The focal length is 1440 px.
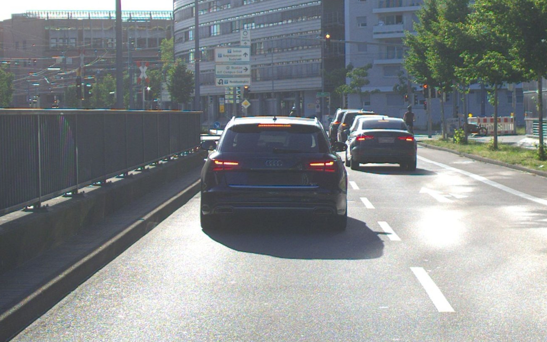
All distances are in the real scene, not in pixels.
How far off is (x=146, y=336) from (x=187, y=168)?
18609 mm

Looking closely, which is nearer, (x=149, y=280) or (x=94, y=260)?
(x=149, y=280)

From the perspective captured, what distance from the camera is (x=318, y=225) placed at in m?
17.3

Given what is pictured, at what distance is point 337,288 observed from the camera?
11.5m

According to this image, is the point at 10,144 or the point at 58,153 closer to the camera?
the point at 10,144

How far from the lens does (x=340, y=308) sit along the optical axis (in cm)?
1041

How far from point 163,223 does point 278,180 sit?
1.55m

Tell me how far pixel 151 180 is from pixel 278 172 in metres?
5.66

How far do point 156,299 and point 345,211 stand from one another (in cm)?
705

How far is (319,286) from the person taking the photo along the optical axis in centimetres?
1152

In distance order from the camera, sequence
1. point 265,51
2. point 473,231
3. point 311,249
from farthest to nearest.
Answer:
point 265,51
point 473,231
point 311,249

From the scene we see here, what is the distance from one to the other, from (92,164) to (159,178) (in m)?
6.02

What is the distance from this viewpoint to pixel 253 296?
35.5 ft

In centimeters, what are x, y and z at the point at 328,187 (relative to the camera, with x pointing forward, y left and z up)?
(1676, -64, -19)

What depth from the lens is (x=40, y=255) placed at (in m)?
12.5

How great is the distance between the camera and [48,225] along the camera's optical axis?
13514 mm

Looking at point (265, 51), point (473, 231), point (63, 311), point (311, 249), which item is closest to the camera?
point (63, 311)

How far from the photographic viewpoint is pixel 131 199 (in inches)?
753

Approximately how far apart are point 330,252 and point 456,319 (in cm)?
428

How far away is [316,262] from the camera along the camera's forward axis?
13.4 metres

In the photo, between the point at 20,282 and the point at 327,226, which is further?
the point at 327,226

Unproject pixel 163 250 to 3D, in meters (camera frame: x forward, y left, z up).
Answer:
(14.21, 1.08, -0.78)

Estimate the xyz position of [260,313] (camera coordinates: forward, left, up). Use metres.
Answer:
(10.11, 0.09, -0.99)
